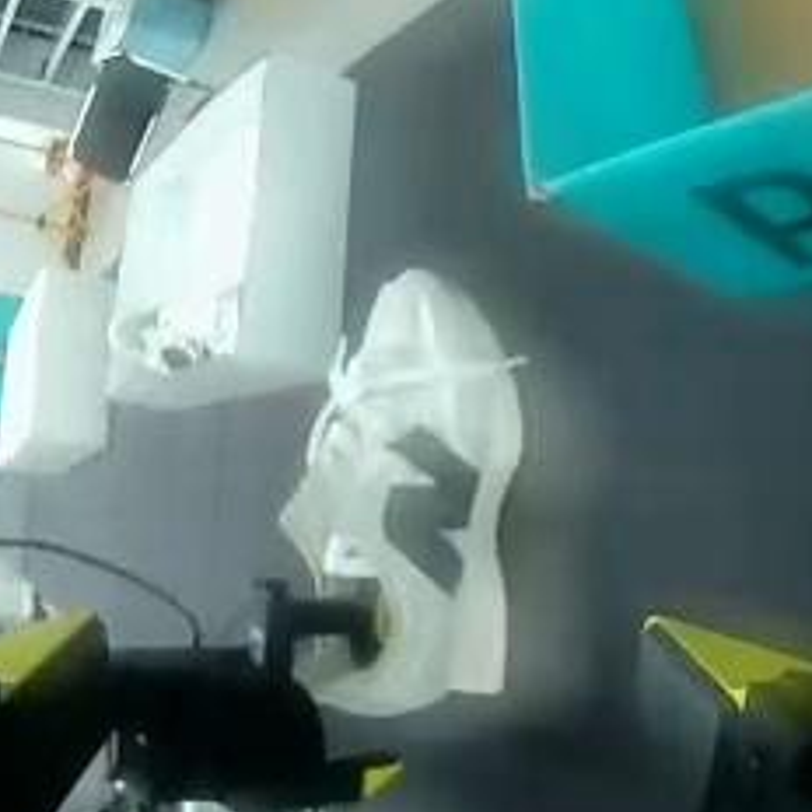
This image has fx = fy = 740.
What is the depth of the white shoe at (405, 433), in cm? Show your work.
Physical size ≈ 27.7 cm
Edge pixels: (383, 716), (419, 270)
Apparent size = √((419 − 383)² + (716 − 270)²) = 447 px
Depth = focal length × physical size / apparent size = 740 × 27.7 / 447 = 45.9 cm
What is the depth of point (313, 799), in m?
0.358
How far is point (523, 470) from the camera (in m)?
0.448
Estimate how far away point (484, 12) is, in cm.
54.4
